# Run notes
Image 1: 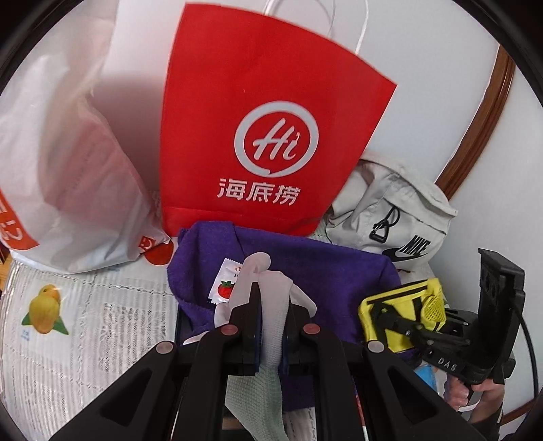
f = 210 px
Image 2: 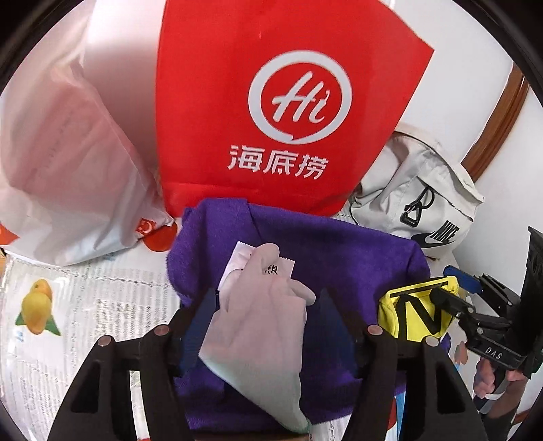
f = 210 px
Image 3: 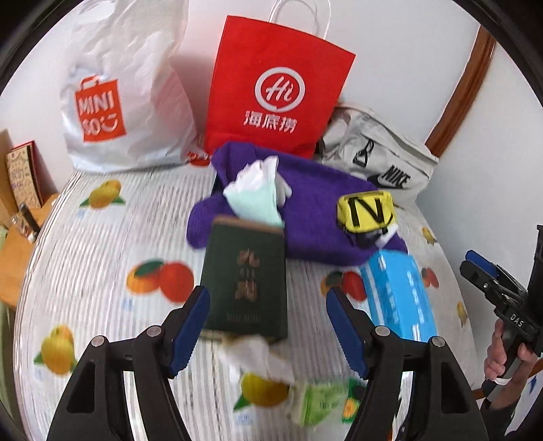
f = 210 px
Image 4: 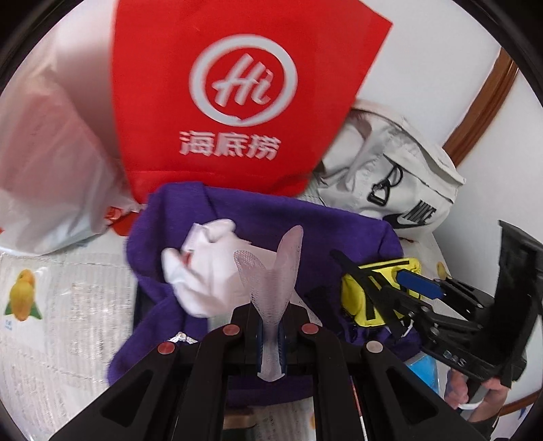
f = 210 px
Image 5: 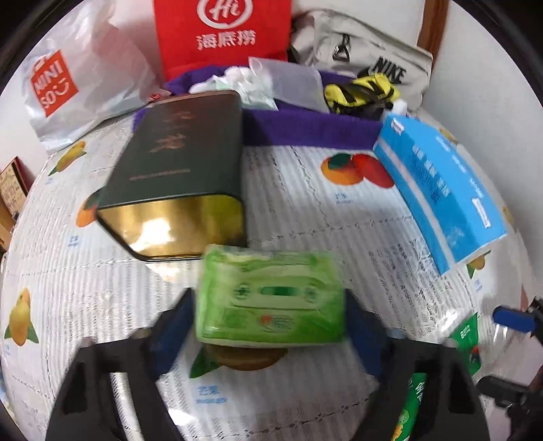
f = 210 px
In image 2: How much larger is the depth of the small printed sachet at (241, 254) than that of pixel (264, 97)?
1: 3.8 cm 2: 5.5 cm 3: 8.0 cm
3
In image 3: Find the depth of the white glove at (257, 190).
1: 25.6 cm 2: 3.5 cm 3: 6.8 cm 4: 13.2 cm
1
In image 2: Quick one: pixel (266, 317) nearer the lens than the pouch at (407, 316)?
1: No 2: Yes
2
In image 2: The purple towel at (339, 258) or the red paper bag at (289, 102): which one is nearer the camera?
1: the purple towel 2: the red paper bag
2
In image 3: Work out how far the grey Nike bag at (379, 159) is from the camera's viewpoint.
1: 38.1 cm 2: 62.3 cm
1
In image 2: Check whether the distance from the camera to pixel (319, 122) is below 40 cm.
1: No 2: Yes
2
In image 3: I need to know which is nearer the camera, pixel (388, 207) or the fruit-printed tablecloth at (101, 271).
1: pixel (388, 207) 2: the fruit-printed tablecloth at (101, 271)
2
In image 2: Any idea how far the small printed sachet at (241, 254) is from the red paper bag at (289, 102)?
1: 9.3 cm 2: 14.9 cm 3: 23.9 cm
2
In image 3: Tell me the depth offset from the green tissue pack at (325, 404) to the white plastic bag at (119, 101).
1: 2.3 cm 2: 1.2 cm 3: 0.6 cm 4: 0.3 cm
1
